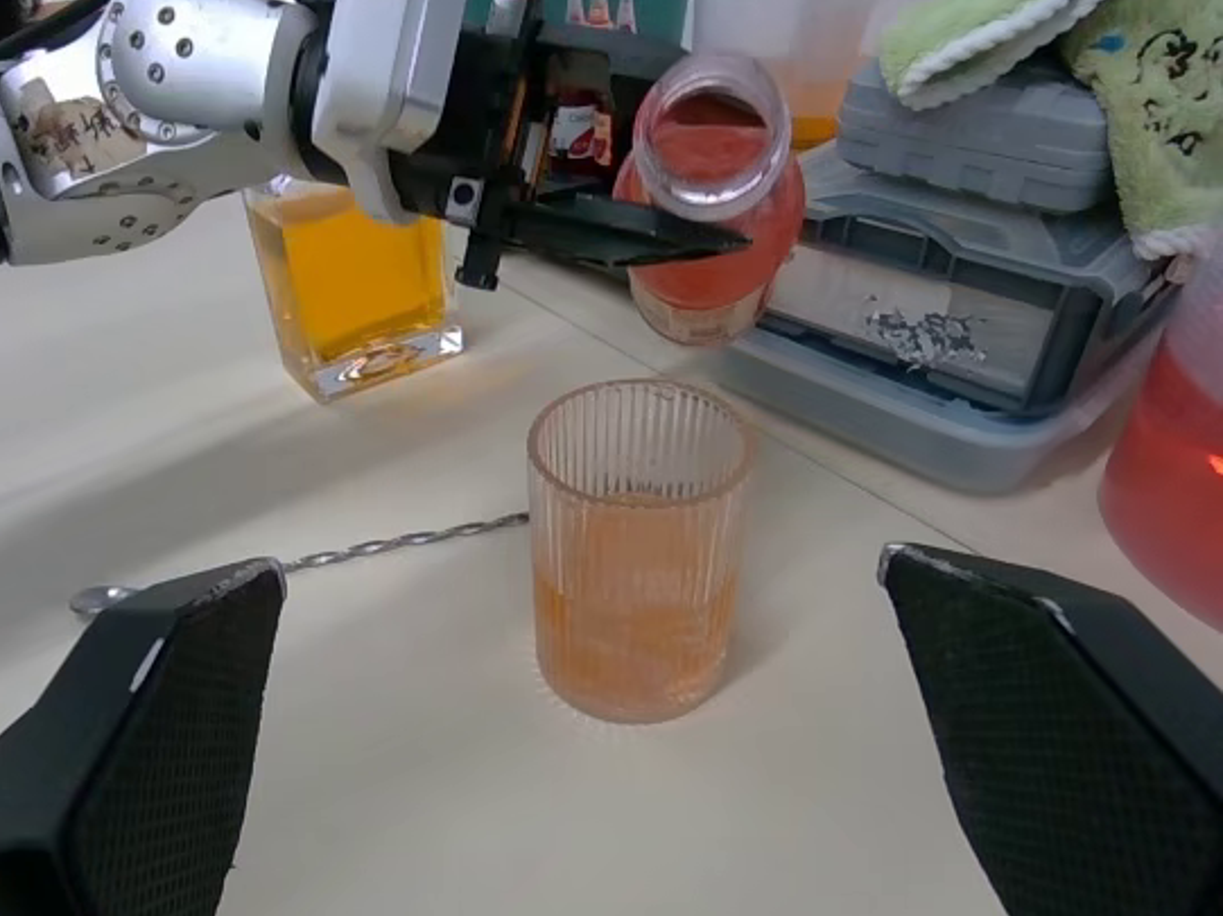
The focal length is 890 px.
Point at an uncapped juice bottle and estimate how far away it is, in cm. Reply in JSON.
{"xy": [708, 193], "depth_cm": 26.0}
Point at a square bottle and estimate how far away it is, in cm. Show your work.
Position in the image: (349, 281)
Edges: (270, 305), (448, 263)
Apparent span = sqrt((448 - 270)^2 + (305 - 263)^2) = 183 px
Physical span: about 9.2 cm
Depth = focal length * physical span / apparent span = 890 * 9.2 / 183 = 44.7 cm
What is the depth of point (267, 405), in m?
0.454
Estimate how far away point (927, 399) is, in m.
0.380
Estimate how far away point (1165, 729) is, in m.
0.062
